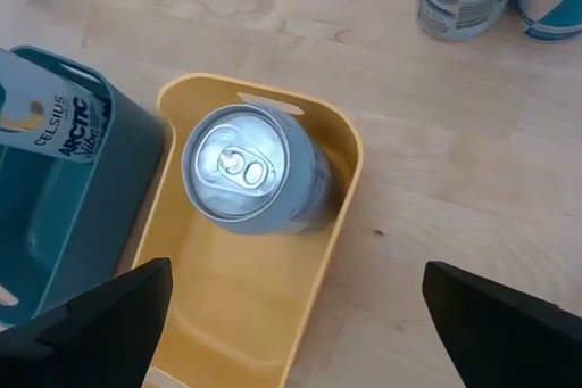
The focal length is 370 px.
What's the spacing between the jaw tips and the silver-and-blue soda can at [452, 18]? Roughly is fine. -> 21 cm
Am I, at my fingertips, closer than 9 cm to the orange tray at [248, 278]? Answer yes or no. -> no
to get to the silver soda can at [256, 170], which way does the gripper go and how far on each axis
Roughly is fine. -> 1 cm to the left, 1 cm up, 7 cm forward
